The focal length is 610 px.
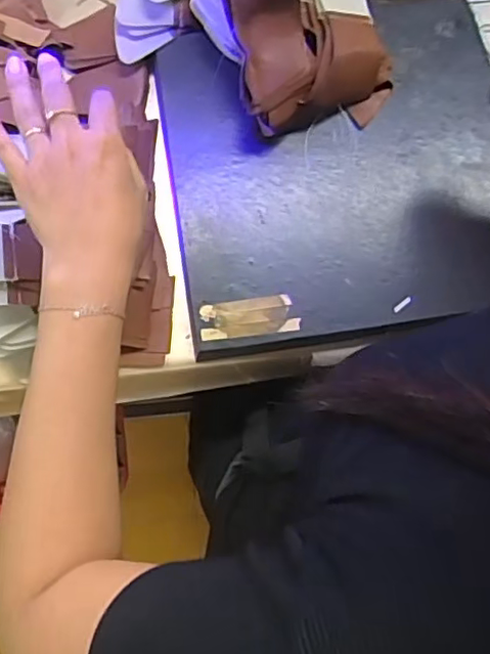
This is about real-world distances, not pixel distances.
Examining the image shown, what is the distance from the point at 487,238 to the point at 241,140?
0.23 meters

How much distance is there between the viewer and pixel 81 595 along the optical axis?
0.973ft

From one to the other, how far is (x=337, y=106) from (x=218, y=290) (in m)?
0.20

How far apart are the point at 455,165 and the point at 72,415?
15.76 inches

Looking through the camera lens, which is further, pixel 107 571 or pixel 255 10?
pixel 255 10

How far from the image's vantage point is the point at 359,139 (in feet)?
1.83

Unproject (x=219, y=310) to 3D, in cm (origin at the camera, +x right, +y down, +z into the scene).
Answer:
(-2.2, -1.4, 51.1)

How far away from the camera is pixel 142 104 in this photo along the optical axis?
56.0 cm

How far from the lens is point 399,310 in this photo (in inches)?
20.32

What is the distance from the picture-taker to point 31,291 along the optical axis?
1.505ft

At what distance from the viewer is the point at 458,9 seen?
1.920ft

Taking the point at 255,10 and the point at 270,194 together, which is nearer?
the point at 255,10

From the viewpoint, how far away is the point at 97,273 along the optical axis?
35.6 cm

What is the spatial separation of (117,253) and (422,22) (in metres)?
0.41

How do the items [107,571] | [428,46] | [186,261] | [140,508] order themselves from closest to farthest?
[107,571], [186,261], [428,46], [140,508]

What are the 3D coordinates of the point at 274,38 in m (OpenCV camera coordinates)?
(0.024, -0.240, 0.505)

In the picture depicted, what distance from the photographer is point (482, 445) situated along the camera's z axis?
218 millimetres

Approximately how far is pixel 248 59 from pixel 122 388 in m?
0.29

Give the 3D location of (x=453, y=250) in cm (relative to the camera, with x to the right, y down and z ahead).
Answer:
(17.4, -6.5, 53.0)

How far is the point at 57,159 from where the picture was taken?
363 mm

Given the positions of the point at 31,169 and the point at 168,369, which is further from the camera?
the point at 168,369

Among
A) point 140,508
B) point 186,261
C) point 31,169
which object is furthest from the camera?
point 140,508

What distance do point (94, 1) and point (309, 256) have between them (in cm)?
34.4
